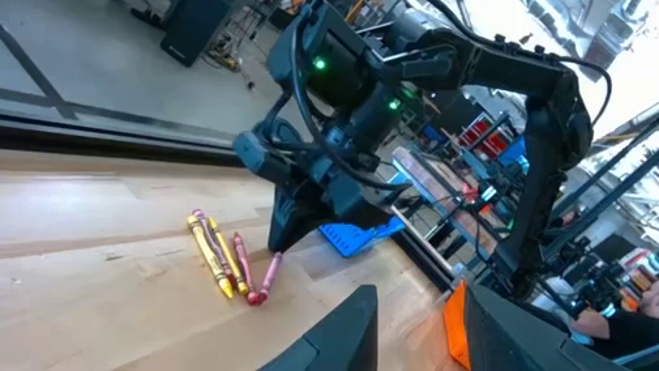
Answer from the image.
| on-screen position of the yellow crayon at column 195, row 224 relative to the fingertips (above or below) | above |
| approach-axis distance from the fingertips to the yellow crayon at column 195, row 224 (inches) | 10.3 |
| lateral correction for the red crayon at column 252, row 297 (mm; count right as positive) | -128 |
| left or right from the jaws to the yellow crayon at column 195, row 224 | left |
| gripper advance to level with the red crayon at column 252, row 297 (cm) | 22.7 |
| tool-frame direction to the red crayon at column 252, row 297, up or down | down |
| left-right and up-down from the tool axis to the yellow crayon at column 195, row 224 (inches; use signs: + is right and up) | -7.3, -2.6 |
